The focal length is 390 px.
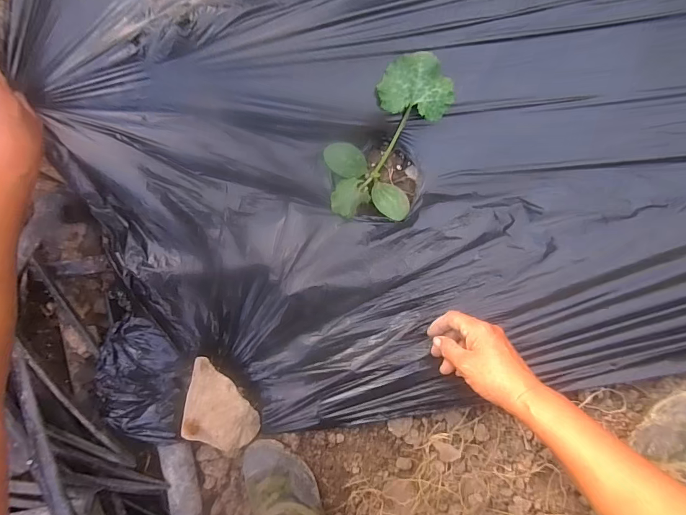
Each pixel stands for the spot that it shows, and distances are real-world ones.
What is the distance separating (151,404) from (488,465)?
45.1cm

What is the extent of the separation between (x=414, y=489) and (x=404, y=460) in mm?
39

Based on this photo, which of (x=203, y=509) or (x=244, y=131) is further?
(x=203, y=509)

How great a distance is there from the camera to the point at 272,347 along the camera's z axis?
0.52 m

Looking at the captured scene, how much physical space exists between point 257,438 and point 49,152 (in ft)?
1.39

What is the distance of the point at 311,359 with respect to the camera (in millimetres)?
528

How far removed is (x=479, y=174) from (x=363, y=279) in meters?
0.21

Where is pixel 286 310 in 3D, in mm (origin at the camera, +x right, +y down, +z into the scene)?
(-72, 68, 502)

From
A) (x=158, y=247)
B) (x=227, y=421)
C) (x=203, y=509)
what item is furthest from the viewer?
(x=203, y=509)

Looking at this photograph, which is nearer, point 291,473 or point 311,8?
point 311,8

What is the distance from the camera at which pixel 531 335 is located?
0.52 meters

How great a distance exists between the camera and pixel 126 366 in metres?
0.52

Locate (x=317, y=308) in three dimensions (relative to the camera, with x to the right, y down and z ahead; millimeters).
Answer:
(-33, 67, 513)

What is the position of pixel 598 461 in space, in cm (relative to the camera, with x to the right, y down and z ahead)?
(20.2, 16.2, 31.1)

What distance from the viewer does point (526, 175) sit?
538 millimetres

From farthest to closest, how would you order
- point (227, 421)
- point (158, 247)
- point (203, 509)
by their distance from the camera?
point (203, 509)
point (227, 421)
point (158, 247)

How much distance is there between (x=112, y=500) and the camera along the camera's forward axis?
1.747ft

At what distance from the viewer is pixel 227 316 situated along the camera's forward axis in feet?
1.62

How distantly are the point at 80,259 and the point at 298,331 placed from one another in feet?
1.01

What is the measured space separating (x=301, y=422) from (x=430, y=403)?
0.571 ft

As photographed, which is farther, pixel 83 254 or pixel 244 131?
pixel 83 254

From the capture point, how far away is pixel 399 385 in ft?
1.68

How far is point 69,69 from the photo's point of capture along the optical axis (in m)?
0.42
